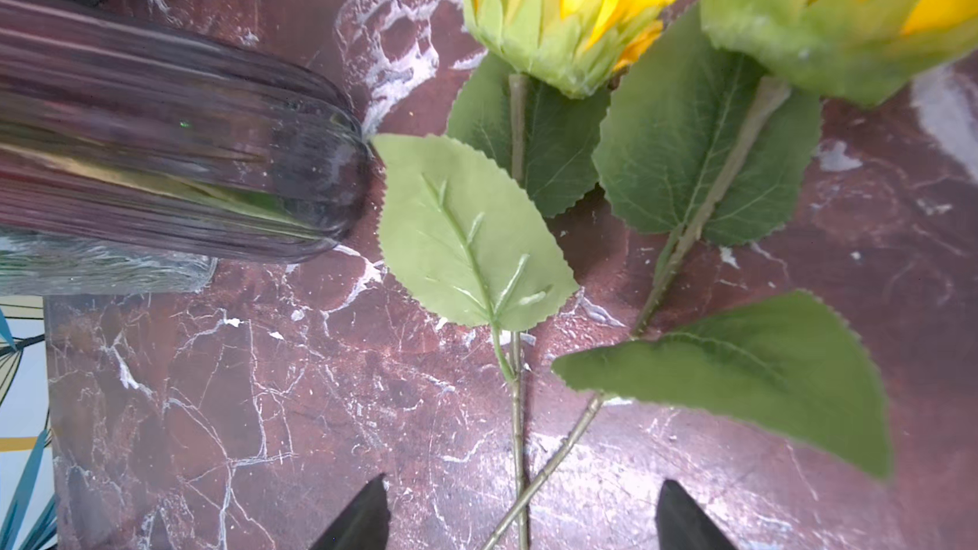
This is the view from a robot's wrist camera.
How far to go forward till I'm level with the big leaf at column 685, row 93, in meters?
0.081 meters in the pointing direction.
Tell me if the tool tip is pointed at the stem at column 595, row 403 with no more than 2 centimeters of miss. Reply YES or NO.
NO.
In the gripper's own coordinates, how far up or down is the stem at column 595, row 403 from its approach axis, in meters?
The gripper's vertical error to the stem at column 595, row 403, expressed in its own frame, is 0.034 meters down.
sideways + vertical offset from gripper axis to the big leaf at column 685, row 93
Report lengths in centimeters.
The gripper should go 5.5 centimeters right and 8.0 centimeters up.
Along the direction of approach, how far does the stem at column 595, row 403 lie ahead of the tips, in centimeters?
The stem at column 595, row 403: 6.6 centimeters.
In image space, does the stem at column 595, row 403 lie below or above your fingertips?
The stem at column 595, row 403 appears above the fingertips in the 2D image.
